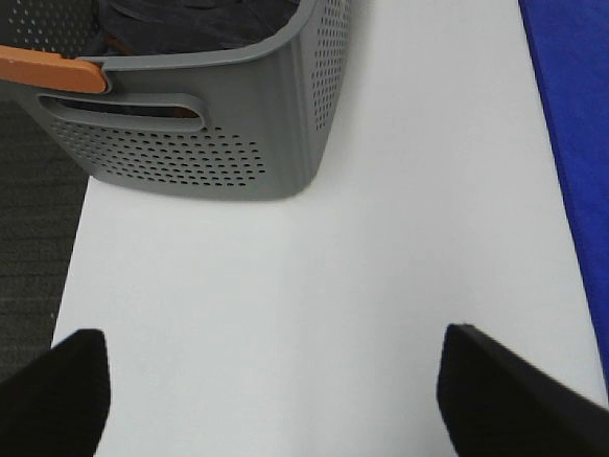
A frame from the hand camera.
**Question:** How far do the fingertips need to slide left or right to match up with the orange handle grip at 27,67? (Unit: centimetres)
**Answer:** The side-to-side move that centers the gripper on the orange handle grip at 27,67 is 14.4 cm to the left.

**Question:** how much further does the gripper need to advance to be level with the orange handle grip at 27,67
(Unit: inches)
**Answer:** For the fingertips to be even with the orange handle grip at 27,67, the arm must advance 9.0 in.

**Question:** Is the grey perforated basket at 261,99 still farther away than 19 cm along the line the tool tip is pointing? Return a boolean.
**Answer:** true

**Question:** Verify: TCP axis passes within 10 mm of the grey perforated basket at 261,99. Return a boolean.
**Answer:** false

